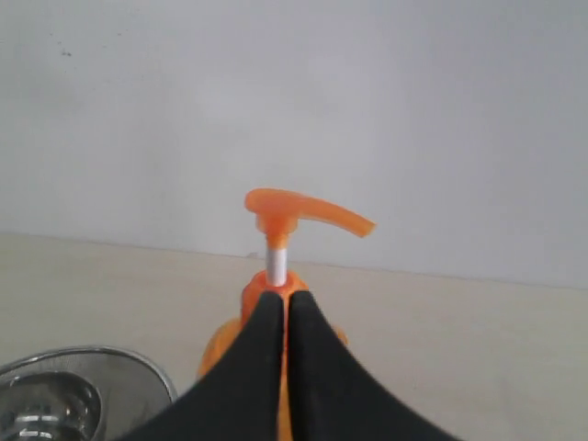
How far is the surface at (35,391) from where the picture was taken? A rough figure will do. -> 42 centimetres
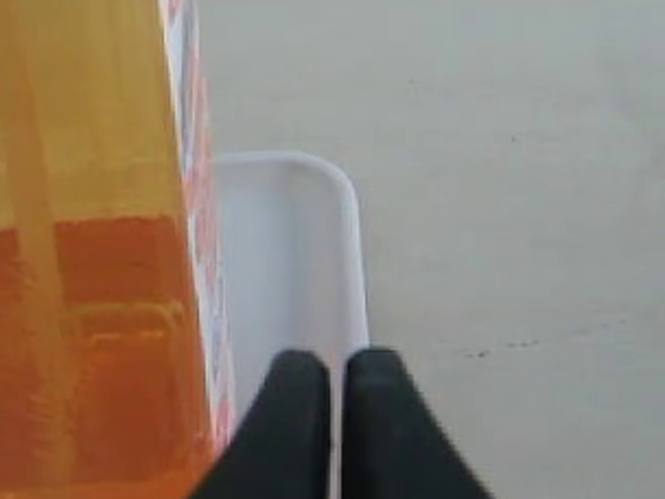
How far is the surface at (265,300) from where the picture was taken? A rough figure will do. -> 37 centimetres
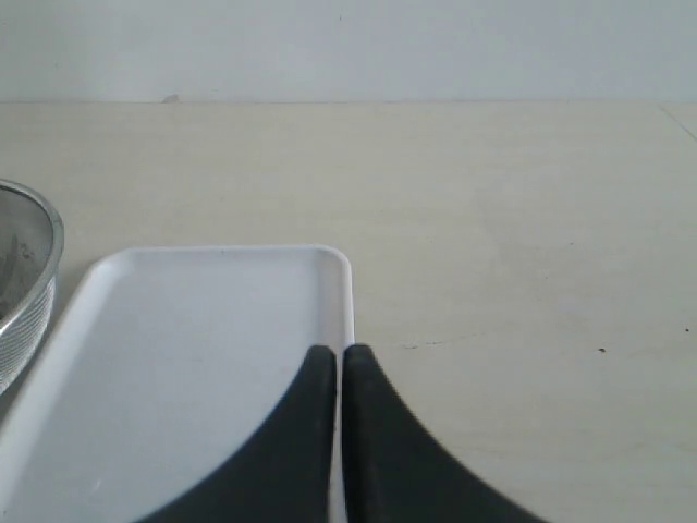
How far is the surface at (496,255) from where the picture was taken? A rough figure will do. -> 43 centimetres
